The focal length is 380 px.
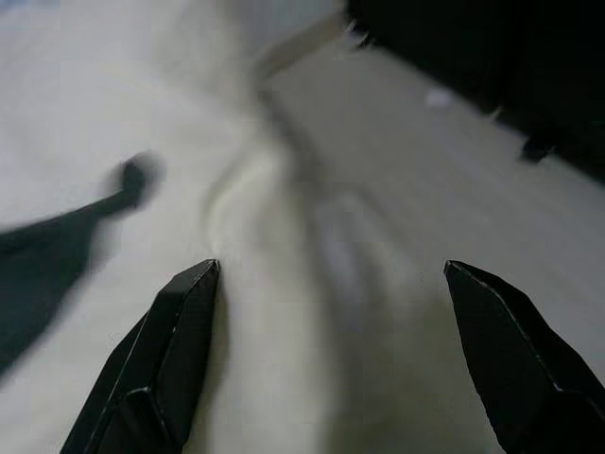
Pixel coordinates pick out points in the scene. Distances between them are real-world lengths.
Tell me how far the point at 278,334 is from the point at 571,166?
3.171ft

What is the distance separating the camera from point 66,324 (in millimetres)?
114

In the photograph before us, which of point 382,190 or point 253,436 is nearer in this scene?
point 253,436

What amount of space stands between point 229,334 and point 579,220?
94.0 centimetres

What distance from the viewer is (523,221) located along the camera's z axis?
2.688ft

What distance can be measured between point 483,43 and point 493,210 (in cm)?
35.6

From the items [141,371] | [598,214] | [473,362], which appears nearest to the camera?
[141,371]

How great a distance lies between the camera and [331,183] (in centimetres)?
89.1

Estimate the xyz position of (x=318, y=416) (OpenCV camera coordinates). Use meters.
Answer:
(0.004, 0.050, 0.096)

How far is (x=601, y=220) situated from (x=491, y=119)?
318 mm

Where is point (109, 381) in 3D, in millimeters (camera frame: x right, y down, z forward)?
(-35, 29, 68)

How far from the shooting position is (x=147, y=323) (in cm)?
7.8

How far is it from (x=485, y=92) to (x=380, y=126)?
244 mm

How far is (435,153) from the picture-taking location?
0.887m

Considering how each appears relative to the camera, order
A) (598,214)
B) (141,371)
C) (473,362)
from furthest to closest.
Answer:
1. (598,214)
2. (473,362)
3. (141,371)

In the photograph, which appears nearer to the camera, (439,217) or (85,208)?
(85,208)

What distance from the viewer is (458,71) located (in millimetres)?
880

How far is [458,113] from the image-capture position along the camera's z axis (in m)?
0.919

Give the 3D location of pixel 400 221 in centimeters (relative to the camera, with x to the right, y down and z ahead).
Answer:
(21.1, 0.2, 83.0)

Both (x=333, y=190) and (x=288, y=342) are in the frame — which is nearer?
(x=288, y=342)

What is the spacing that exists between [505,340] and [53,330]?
12.2 cm

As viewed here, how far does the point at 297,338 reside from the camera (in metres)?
0.097

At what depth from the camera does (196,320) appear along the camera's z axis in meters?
0.087
